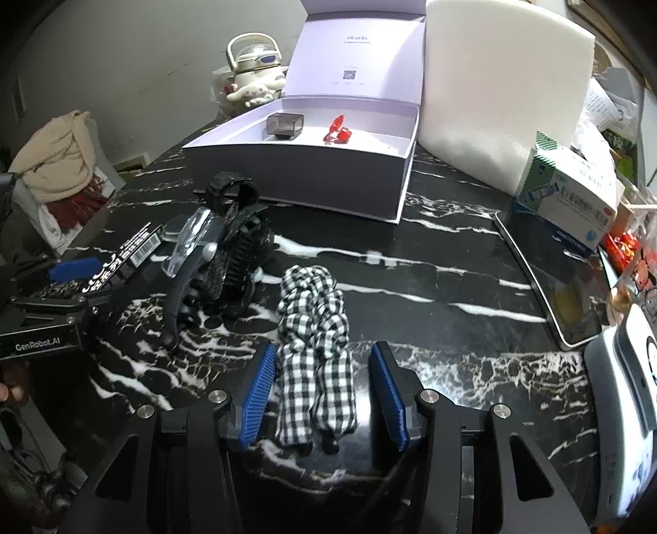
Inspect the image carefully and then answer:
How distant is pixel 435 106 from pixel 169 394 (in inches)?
16.01

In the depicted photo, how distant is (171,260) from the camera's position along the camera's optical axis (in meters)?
0.161

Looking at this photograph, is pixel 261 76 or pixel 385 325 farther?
pixel 261 76

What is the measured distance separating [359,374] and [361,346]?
0.016 metres

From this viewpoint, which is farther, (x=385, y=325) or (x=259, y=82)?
(x=259, y=82)

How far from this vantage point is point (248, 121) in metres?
0.289

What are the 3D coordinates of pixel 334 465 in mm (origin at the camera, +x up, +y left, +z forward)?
(-85, -5, 94)

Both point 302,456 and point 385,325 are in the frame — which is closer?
point 302,456

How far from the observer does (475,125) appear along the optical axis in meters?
0.219

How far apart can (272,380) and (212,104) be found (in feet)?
2.635

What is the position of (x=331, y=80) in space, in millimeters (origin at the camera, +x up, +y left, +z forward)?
(311, -12, 304)

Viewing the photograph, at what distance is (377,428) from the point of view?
0.104m

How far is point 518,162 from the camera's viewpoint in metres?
0.201

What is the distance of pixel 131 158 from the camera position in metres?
0.746

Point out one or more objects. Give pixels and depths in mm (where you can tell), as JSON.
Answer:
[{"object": "white foam block", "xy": [505, 95]}, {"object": "open lilac box", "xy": [308, 180], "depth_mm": 196}, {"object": "black-and-white checked fabric hair tie", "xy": [316, 328]}, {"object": "tablet", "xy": [550, 279]}, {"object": "small grey case", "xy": [285, 123], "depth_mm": 304}, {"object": "red clip", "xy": [337, 130], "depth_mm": 294}]

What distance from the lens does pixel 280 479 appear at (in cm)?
8.9

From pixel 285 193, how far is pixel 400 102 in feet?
0.781

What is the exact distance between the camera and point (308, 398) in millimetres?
101
